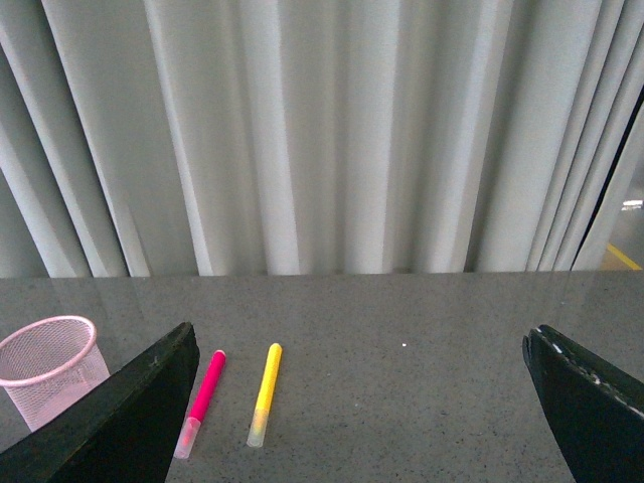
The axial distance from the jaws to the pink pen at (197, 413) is 19 centimetres.
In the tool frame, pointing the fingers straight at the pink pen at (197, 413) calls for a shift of 14 centimetres left and 28 centimetres down.
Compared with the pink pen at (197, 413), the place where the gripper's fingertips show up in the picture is higher.
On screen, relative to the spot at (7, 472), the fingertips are higher.
